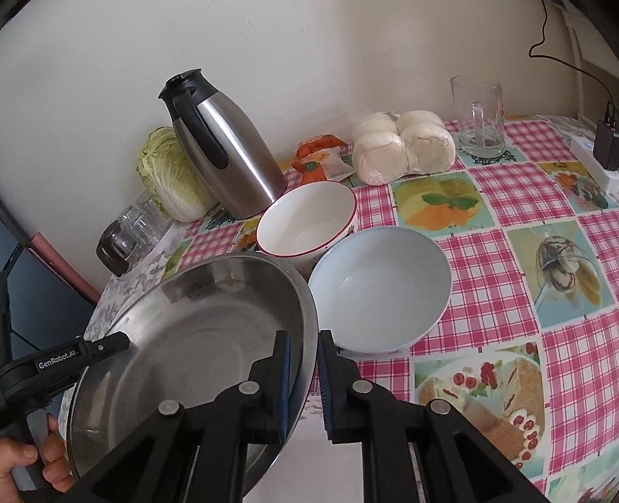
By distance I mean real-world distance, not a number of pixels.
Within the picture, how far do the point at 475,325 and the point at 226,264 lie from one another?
0.213 meters

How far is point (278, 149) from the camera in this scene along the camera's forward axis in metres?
0.554

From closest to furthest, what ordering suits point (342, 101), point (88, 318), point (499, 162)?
point (499, 162)
point (342, 101)
point (88, 318)

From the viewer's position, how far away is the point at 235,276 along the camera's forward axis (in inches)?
7.30

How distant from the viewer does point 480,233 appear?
234 millimetres

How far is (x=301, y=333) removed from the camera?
12.2 cm

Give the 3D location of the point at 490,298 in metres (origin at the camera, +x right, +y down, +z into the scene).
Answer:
(0.165, 0.039, 0.188)

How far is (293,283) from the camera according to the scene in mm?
142

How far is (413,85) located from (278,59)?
0.881 feet

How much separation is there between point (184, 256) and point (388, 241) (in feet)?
1.216

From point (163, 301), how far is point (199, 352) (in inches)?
2.67

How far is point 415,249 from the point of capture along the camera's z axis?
0.208 m

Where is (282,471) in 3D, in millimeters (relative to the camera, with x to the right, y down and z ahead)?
(-20, 179, 152)

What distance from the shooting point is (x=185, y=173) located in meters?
0.429

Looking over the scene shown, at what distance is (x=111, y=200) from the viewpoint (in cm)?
68.5

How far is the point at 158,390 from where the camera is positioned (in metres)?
0.145

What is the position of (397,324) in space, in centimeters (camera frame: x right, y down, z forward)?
(6.9, 5.6, 18.7)

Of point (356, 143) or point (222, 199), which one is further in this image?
point (222, 199)

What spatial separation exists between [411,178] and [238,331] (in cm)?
30.3

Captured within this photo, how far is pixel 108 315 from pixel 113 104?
0.542 meters

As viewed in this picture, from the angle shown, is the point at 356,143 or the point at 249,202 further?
the point at 249,202

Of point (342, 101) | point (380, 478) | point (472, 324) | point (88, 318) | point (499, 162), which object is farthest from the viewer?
point (88, 318)

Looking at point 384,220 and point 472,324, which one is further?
point 384,220
